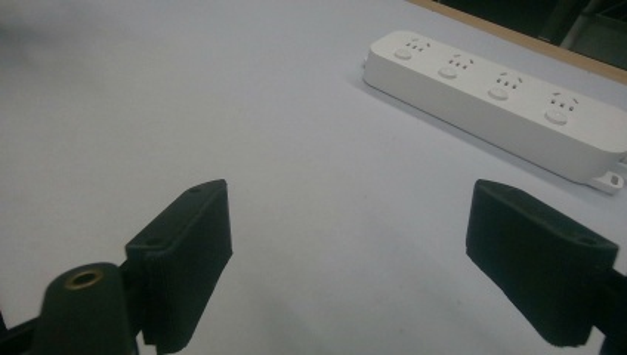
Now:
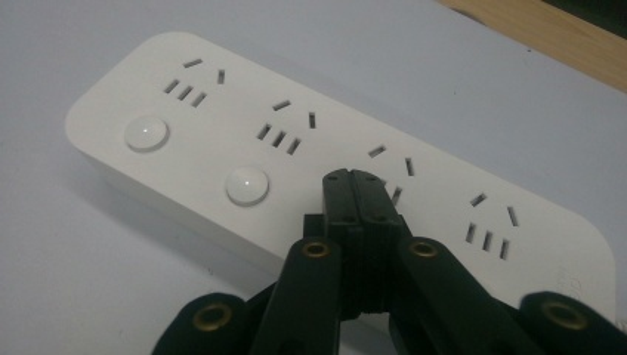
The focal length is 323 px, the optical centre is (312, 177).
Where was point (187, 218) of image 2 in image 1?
[414, 88]
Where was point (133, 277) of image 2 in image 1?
[383, 114]
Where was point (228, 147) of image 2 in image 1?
[437, 63]
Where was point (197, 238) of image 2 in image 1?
[410, 107]
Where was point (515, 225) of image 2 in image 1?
[576, 103]
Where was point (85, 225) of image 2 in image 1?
[359, 96]
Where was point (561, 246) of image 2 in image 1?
[602, 113]
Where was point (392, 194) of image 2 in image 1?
[512, 85]
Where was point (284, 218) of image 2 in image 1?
[465, 83]
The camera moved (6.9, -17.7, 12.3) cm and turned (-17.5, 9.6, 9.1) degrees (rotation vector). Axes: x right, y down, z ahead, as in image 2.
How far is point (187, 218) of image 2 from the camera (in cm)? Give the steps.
Match in image 1: (414, 88)
Lens distortion: small
Corrected for the turn = (414, 88) rotated by (17.5, -9.6, -9.1) degrees = (342, -39)
Disparity in y = -39 - 218 = -257 px
Pixels from centre = -39 - 177 = -216 px
Depth = (focal length · move down - pixels from centre · move ahead) / disparity = (323 · (-17.7) - (-216) · 12.3) / (-257) = (-5717.1 - (-2656.8)) / (-257) = -3060.3 / (-257) = 11.9 cm
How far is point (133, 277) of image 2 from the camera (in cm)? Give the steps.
Match in image 1: (383, 114)
Lens distortion: small
Corrected for the turn = (383, 114) rotated by (17.5, -9.6, -9.1) degrees = (312, -3)
Disparity in y = -3 - 277 = -280 px
Pixels from centre = -3 - 177 = -180 px
Depth = (focal length · move down - pixels from centre · move ahead) / disparity = (323 · (-17.7) - (-180) · 12.3) / (-280) = (-5717.1 - (-2214)) / (-280) = -3503.1 / (-280) = 12.5 cm
